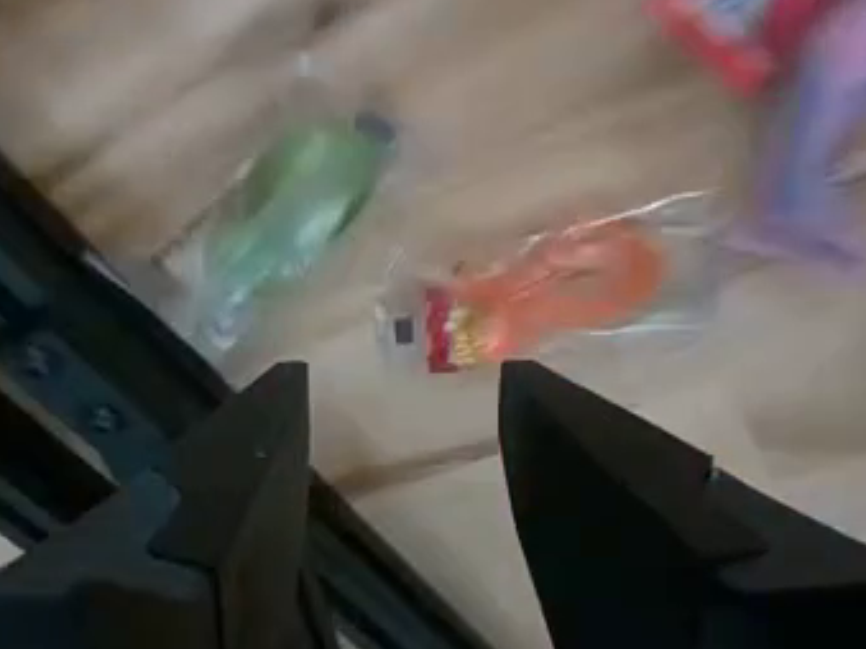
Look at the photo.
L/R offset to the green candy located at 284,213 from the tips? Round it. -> Left 0.02 meters.
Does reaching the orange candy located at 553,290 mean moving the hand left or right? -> Right.
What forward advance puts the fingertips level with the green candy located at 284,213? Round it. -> 0.07 meters.
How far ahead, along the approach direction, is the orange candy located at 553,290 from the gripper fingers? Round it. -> 0.08 meters.
